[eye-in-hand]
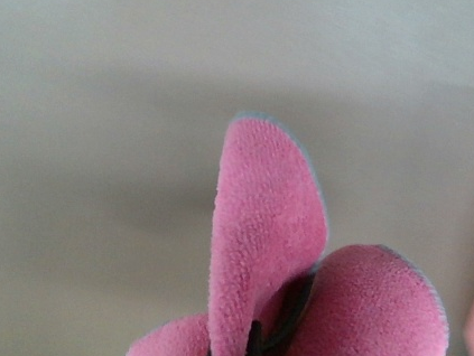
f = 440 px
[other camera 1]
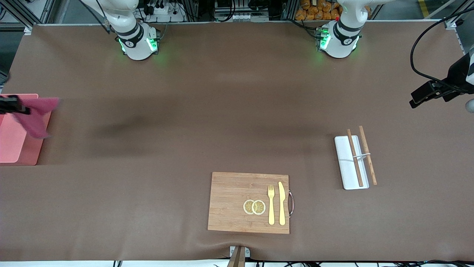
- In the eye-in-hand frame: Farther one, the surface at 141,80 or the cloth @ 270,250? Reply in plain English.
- The surface at 141,80, I'd say.
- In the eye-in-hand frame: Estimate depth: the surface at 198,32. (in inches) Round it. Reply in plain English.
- About 19 inches from the camera.
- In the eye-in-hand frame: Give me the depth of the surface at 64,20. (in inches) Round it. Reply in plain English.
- 20 inches, roughly.
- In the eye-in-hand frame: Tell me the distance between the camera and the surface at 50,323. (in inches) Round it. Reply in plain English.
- 26 inches.
